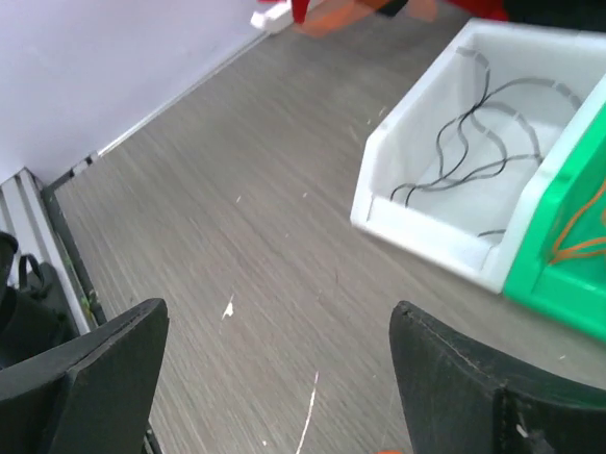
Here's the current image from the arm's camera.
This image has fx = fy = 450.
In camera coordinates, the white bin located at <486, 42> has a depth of 13.5in.
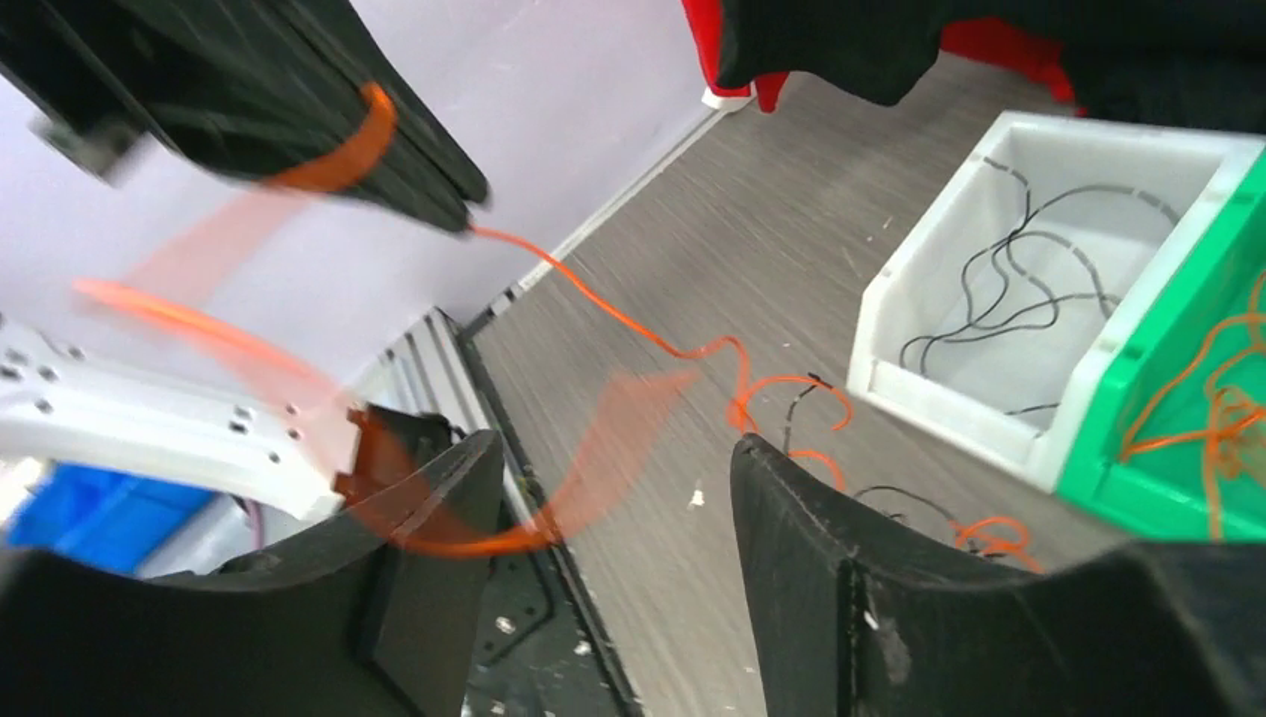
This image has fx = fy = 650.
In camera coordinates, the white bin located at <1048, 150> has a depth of 14.1in.
